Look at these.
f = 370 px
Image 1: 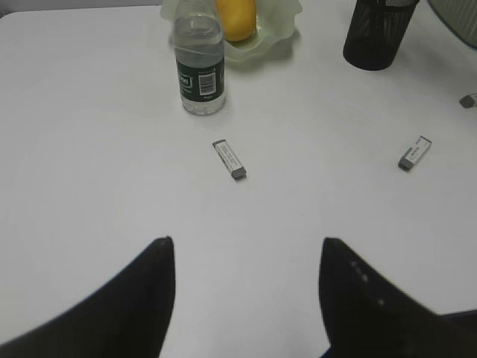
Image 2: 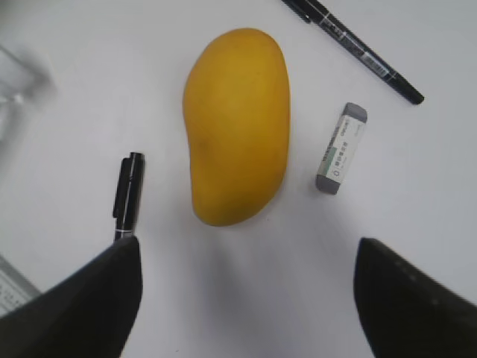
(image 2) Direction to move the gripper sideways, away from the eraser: left.
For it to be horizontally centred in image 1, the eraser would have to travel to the left.
